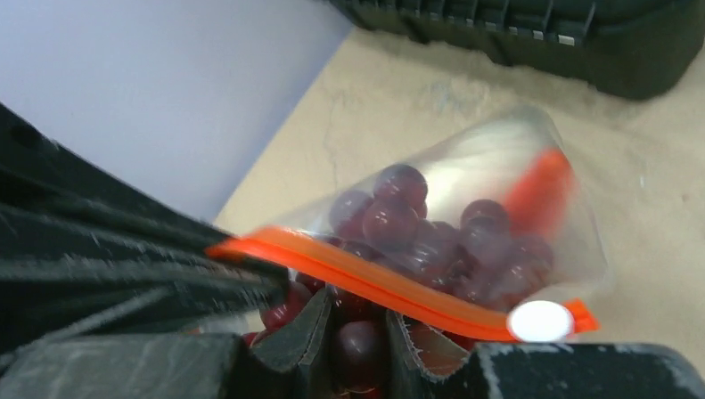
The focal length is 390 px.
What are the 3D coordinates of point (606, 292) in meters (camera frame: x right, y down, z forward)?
(0.173, 0.063, 0.254)

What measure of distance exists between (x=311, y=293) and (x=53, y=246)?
79 millimetres

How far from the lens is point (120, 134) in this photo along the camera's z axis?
50.3 centimetres

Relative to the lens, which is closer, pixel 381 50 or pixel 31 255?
pixel 31 255

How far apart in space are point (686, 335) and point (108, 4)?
585 mm

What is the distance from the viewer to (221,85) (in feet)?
1.729

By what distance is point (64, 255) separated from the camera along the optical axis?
8.9 cm

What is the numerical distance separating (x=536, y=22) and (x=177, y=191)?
0.520 m

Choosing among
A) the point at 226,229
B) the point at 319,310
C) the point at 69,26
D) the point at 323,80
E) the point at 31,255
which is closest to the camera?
the point at 31,255

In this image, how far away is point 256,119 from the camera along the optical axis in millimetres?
575

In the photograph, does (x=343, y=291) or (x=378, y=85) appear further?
(x=378, y=85)

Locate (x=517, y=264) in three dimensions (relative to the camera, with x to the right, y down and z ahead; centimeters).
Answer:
(6.5, 2.6, 15.0)

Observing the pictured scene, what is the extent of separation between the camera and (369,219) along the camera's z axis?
0.452 ft

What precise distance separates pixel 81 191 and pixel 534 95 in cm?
34.2

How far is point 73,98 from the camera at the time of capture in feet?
1.501

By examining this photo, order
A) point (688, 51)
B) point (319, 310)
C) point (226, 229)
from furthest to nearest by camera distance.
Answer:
point (226, 229)
point (688, 51)
point (319, 310)

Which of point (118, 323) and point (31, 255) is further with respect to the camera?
point (118, 323)

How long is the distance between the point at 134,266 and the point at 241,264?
30mm

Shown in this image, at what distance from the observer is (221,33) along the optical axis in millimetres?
491

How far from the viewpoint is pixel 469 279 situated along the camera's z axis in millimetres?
143

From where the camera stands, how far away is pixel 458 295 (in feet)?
0.454

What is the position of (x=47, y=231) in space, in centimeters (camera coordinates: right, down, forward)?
(-6.9, 0.7, 9.0)
